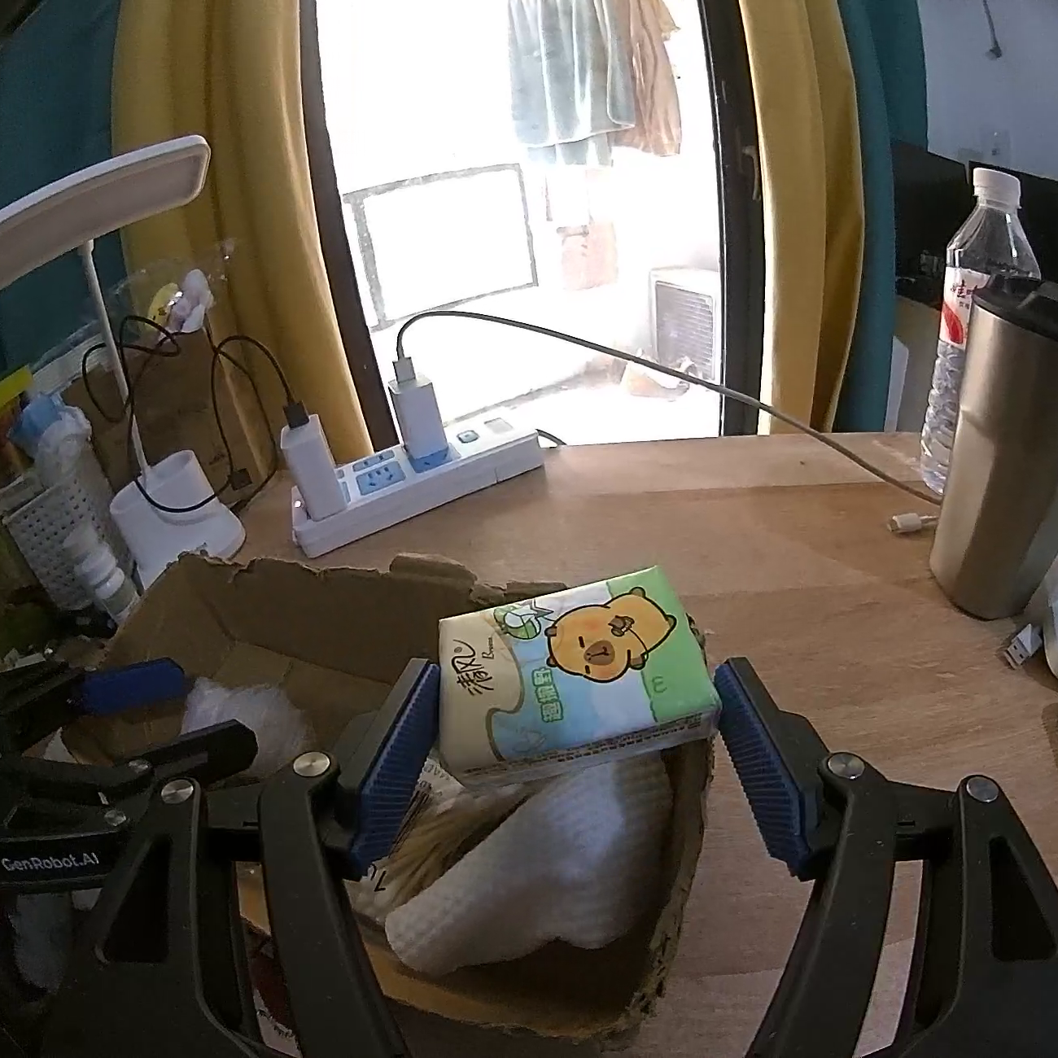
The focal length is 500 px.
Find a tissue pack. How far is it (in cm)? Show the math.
Pixel: (578, 676)
Endpoints: (438, 713), (705, 647)
Span in the image = sqrt((705 - 438)**2 + (713 - 647)**2) = 275 px
True span ~ 6.3 cm
Distance = focal length * true span / span in the image = 500 * 6.3 / 275 = 11.5 cm
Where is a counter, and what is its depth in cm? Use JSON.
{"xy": [789, 522], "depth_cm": 28.6}
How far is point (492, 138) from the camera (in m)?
1.26
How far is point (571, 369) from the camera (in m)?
2.07
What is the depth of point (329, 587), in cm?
18.8
